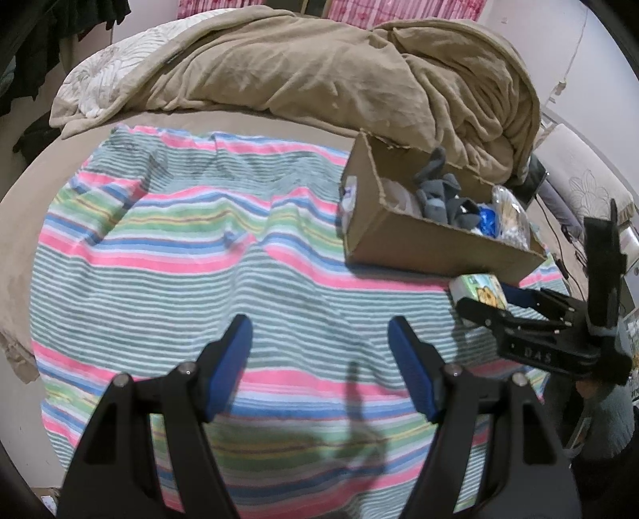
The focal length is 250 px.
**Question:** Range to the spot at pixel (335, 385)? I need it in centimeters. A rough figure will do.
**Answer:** roughly 14 centimetres

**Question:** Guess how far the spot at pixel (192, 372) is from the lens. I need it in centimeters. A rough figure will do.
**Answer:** roughly 7 centimetres

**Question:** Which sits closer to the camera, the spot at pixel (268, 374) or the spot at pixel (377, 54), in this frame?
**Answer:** the spot at pixel (268, 374)

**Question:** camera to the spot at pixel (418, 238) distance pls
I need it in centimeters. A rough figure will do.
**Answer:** roughly 17 centimetres

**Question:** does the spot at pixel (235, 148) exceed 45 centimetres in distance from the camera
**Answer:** no

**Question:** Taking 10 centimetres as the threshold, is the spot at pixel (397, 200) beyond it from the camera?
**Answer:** yes

